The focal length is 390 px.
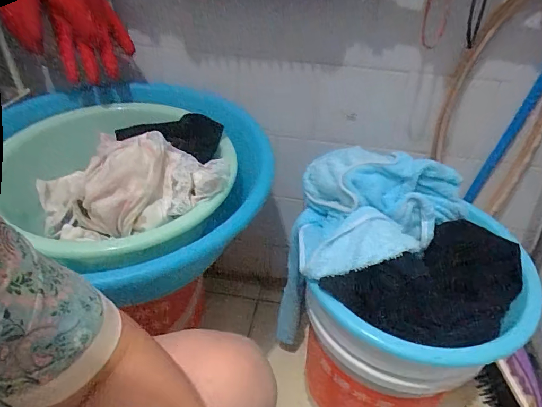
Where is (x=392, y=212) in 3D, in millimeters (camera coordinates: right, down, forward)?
(177, 13, 568)

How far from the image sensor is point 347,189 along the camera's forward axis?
555 mm

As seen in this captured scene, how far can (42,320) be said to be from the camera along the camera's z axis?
26.0 centimetres

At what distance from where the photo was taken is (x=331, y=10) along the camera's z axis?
63.3 cm

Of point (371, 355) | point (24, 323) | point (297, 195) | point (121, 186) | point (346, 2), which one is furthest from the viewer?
point (297, 195)

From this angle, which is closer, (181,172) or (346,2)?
(181,172)

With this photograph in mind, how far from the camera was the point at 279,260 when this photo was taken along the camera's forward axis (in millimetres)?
961

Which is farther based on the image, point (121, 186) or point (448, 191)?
point (448, 191)

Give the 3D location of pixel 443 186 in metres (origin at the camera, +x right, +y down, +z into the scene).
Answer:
(0.264, -0.026, 0.596)

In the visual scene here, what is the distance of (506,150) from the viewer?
27.98 inches

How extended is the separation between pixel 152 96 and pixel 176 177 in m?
0.278

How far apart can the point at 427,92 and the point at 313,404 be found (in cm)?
66.6

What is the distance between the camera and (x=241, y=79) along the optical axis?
2.528 feet

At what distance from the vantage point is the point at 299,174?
0.854 meters

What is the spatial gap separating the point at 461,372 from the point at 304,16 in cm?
58.8

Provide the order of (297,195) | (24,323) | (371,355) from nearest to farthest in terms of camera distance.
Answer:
(24,323) < (371,355) < (297,195)

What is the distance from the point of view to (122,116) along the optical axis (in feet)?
2.374

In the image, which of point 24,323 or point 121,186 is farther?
point 121,186

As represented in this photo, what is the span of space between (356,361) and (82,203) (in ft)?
1.441

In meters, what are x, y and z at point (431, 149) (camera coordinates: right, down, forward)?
(0.307, -0.103, 0.742)

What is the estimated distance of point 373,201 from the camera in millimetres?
558

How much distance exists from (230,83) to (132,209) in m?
0.376

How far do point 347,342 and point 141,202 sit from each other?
0.349 m
